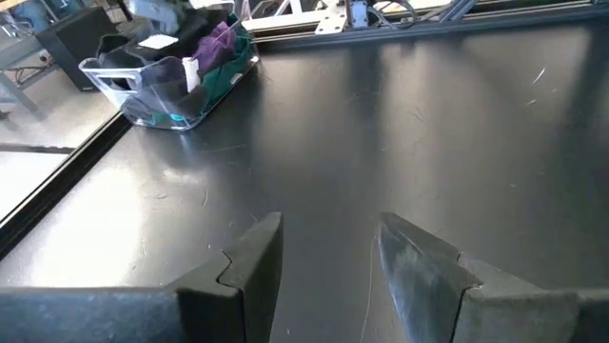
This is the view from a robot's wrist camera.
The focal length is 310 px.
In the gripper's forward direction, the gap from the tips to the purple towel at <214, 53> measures 36.4 centimetres.
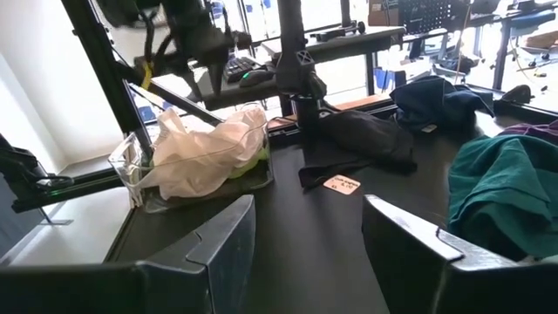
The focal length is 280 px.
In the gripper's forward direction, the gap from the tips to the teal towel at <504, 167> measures 18.9 centimetres.
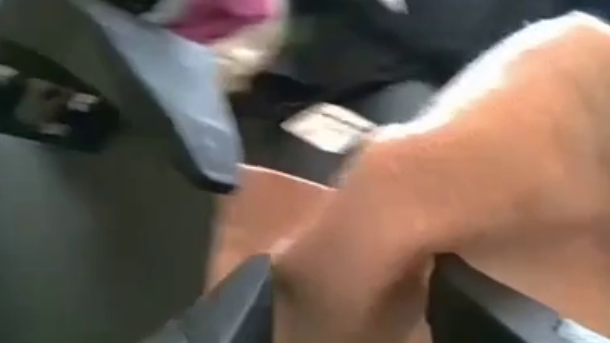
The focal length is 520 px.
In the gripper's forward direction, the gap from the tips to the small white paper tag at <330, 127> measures 23.8 centimetres.
